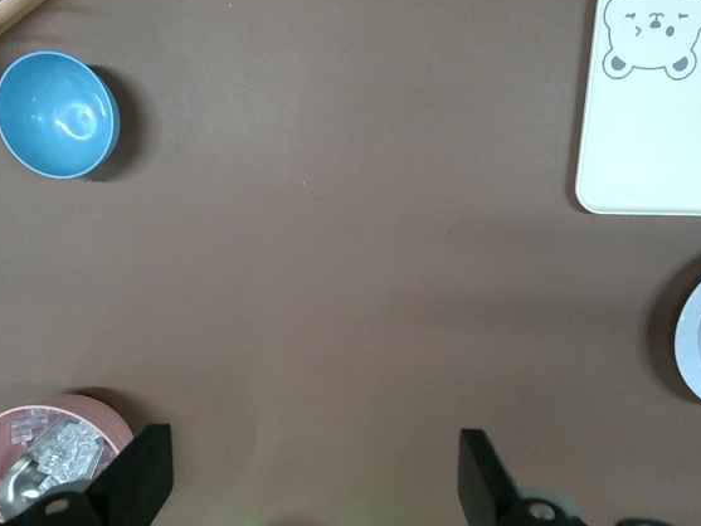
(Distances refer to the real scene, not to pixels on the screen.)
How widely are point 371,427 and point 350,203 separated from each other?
304mm

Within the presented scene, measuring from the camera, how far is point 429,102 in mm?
571

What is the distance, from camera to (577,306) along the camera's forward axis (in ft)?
2.030

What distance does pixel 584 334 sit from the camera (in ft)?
2.055

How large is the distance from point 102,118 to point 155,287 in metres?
0.212

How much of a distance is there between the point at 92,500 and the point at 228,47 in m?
0.550

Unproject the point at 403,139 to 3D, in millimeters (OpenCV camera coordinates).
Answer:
(62, -147, 581)

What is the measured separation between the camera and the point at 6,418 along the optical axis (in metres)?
0.598

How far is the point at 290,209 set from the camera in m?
0.601

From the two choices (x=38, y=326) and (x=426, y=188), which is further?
(x=38, y=326)

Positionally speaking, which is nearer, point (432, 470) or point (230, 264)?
point (230, 264)

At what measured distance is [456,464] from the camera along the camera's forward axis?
66.8 cm

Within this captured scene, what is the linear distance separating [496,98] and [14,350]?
701 millimetres

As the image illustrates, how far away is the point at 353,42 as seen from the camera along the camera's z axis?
0.559 meters

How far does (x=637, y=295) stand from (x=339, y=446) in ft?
1.431

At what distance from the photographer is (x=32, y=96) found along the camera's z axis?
0.548m

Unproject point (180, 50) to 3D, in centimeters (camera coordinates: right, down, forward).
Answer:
(-19.8, -24.6, 56.6)

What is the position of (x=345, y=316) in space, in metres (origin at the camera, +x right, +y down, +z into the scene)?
(-0.007, 0.069, 0.628)

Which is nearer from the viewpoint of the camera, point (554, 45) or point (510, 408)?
point (554, 45)

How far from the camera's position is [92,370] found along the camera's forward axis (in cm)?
65.2

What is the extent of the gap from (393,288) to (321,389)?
168 millimetres
